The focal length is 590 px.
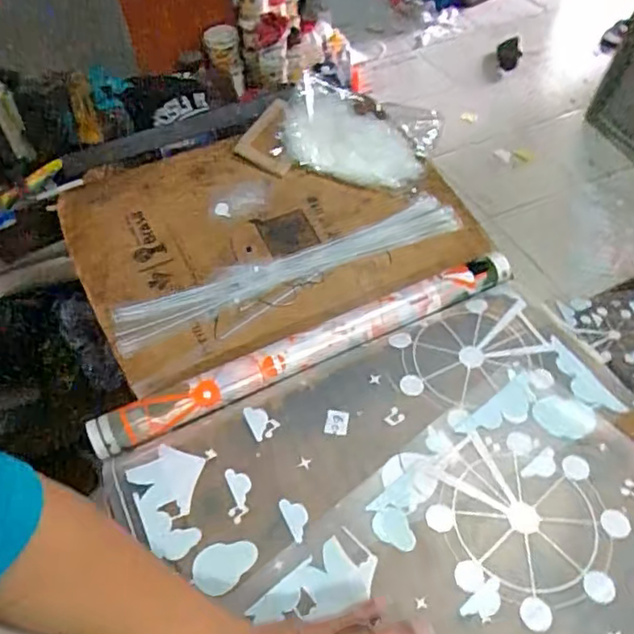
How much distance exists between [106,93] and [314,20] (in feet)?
5.998

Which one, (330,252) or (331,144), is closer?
(330,252)

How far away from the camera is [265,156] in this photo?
3.196ft

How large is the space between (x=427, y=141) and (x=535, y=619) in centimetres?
73.9

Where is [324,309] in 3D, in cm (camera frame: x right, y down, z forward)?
(1.1, -1.1, 83.1)

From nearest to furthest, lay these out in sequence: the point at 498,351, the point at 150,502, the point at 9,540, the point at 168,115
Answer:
the point at 9,540 → the point at 150,502 → the point at 498,351 → the point at 168,115

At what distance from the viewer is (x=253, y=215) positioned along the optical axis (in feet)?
3.037

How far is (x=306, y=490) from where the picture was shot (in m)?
0.649

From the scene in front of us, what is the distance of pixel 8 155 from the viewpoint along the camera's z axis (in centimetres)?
105.0

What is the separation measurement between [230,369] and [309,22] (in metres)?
2.327

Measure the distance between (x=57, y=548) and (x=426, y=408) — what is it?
46.4cm

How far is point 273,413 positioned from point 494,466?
0.858 feet

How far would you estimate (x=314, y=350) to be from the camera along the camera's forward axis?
0.769m

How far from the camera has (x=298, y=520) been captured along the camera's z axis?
62.9 cm

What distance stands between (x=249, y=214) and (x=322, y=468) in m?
0.439

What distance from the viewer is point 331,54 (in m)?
2.327

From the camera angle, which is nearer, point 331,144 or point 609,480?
point 609,480

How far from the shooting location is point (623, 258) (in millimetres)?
2008

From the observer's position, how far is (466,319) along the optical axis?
790mm

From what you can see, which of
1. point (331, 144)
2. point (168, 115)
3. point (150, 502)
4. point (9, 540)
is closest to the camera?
point (9, 540)

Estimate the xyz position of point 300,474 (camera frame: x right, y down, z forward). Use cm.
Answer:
(-1.9, 17.7, 66.0)

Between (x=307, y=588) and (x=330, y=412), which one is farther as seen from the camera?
(x=330, y=412)

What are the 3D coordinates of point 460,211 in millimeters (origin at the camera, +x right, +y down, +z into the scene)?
(228, -167, 932)
